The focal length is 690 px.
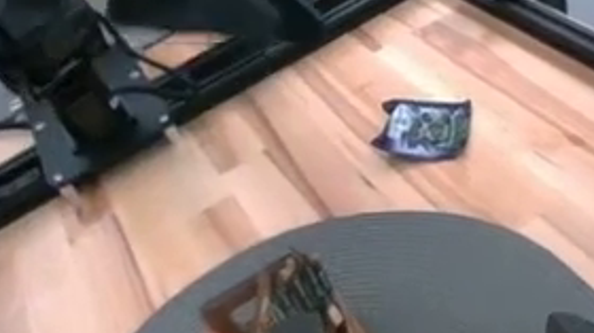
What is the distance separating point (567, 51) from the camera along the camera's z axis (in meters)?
0.56

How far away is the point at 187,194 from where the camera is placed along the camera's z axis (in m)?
0.60

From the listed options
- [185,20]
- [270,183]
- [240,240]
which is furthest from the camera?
[270,183]

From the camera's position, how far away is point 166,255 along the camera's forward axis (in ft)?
1.81

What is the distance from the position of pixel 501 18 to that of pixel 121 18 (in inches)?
16.44

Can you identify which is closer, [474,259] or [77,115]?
[474,259]

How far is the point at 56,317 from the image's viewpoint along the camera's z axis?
0.54 m

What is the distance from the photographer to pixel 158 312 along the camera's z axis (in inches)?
19.83

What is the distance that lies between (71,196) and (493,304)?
1.333 feet

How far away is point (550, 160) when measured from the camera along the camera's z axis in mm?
483

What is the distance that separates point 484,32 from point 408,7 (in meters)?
0.11

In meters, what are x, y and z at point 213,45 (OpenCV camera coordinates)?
(-0.084, -0.124, 0.741)

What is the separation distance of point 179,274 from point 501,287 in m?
0.24

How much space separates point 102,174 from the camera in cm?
66.7

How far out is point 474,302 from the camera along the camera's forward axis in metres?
0.41

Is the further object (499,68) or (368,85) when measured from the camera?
(368,85)

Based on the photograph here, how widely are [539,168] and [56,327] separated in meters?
0.38

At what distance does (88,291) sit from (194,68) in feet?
0.87

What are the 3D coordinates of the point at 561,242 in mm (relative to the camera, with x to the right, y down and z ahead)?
(171, 49, 426)

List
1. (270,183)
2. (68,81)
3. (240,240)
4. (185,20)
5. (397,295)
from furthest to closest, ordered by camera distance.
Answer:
(68,81)
(270,183)
(240,240)
(397,295)
(185,20)

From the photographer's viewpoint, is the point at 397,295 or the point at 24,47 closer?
the point at 397,295

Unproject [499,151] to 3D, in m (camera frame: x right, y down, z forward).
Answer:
(0.154, -0.011, 0.509)

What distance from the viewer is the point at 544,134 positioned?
0.51 metres
